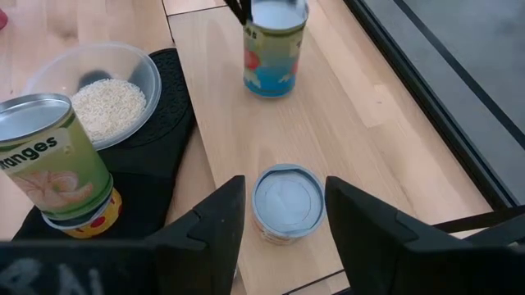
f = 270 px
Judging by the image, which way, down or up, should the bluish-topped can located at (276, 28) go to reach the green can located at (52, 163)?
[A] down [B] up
[A]
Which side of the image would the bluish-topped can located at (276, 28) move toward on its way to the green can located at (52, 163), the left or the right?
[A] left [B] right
[A]
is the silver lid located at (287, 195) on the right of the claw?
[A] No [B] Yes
[B]
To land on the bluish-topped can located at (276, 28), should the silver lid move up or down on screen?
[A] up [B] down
[A]
